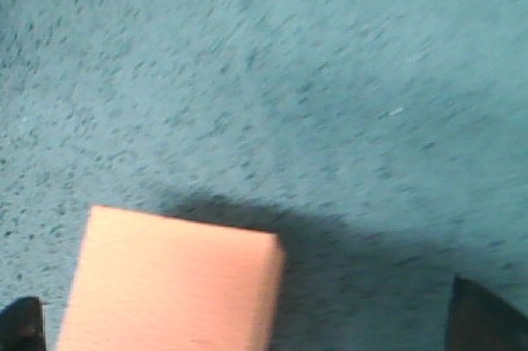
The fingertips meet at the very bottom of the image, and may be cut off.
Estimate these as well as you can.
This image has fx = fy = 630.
distance, fingertips to the orange cube @ <168, 319> ... 81mm
